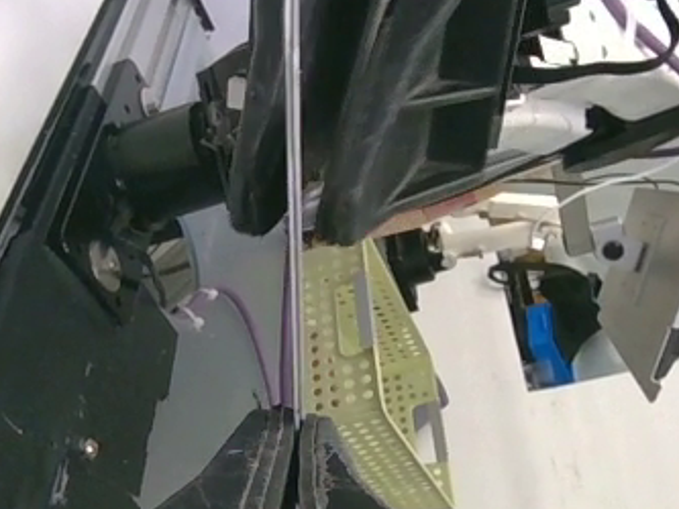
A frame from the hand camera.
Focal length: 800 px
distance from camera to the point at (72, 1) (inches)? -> Approx. 19.9 inches.
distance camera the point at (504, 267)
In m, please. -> Approx. 3.249 metres.
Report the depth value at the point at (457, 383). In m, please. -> Approx. 2.921 metres.
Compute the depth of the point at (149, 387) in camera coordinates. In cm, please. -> Approx. 45.2 centimetres.
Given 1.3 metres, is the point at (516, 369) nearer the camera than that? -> No.
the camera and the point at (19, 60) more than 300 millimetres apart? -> Yes.
